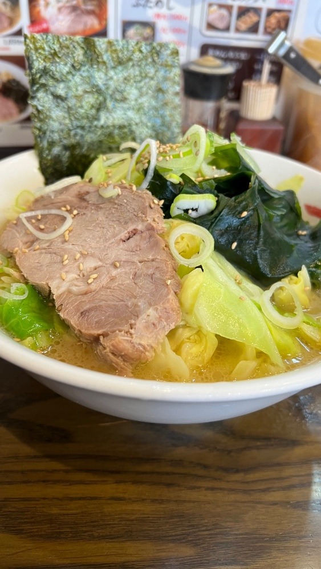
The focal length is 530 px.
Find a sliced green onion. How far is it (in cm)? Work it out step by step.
Position in the image: (47, 213)
Endpoints: (21, 220), (71, 223)
Size in the image = √((71 − 21)² + (223 − 220)²) = 50 px
True size ≈ 2.9 cm
Depth = focal length × true size / size in the image = 530 × 2.9 / 50 = 30.7 cm
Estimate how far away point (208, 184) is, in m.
0.315
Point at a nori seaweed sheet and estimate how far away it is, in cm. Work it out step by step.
Position in the image: (98, 97)
Endpoints: (31, 115), (179, 77)
Size in the image = √((179 − 31)² + (115 − 77)²) = 153 px
True size ≈ 10.9 cm
Depth = focal length × true size / size in the image = 530 × 10.9 / 153 = 37.8 cm
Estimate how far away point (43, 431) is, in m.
0.274
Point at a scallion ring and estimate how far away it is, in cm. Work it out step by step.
Position in the image: (275, 313)
Endpoints: (268, 289), (296, 327)
Size in the image = √((296 − 268)² + (327 − 289)²) = 47 px
True size ≈ 2.6 cm
Depth = focal length × true size / size in the image = 530 × 2.6 / 47 = 29.3 cm
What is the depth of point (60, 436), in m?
0.273
